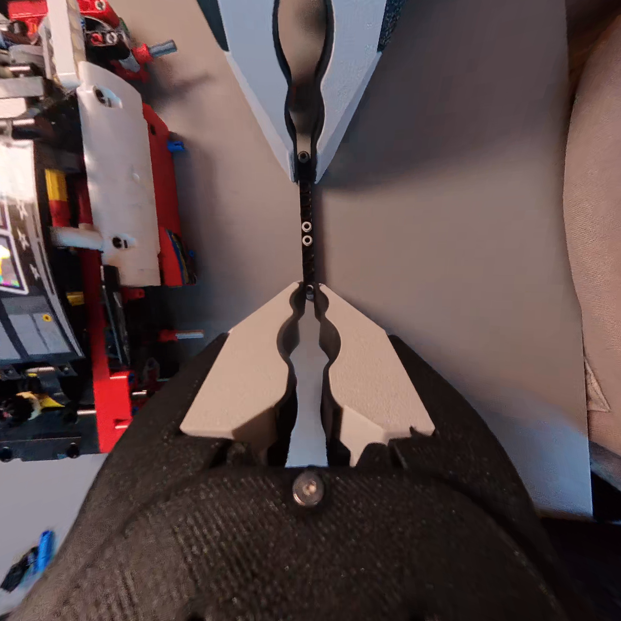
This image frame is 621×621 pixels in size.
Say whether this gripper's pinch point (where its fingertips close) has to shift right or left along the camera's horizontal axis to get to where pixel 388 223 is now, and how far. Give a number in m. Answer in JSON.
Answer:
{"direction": "right", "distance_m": 0.049}

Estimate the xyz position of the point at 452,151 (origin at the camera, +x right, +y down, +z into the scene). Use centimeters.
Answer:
(8.7, -9.7, 16.0)

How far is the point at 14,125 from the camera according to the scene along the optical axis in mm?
95

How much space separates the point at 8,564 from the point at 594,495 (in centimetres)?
39.7

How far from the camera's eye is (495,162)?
0.524 feet

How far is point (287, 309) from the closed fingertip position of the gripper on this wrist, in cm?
4.7

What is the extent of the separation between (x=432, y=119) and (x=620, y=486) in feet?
0.863

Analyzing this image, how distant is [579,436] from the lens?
0.169 metres

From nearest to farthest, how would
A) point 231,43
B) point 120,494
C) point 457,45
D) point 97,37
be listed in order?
point 120,494
point 231,43
point 97,37
point 457,45

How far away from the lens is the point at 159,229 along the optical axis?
140mm

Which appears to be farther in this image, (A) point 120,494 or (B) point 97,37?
(B) point 97,37

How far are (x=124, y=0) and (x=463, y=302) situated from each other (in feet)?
0.899

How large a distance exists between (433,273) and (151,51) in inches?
7.93

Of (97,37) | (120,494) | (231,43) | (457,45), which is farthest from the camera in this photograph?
(457,45)

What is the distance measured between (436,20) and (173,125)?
0.553ft

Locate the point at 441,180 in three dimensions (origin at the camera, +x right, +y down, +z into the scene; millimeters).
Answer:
(81, -80, 161)

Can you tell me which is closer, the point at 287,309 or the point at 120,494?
the point at 120,494

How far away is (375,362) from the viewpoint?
84mm

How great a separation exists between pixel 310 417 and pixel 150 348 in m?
0.113

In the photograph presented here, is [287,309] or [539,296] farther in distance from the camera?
[539,296]

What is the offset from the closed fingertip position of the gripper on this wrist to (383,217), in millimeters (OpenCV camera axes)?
(46, -44, 10)

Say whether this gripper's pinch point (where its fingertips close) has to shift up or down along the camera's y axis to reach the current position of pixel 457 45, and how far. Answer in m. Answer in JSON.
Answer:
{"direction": "up", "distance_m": 0.143}

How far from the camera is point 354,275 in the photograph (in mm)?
166

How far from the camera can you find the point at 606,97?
0.459 ft

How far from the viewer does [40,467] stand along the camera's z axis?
6.78 inches

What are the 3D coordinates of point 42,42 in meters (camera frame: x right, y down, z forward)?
(-0.127, -0.127, 0.123)

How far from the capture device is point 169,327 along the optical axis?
0.168 metres
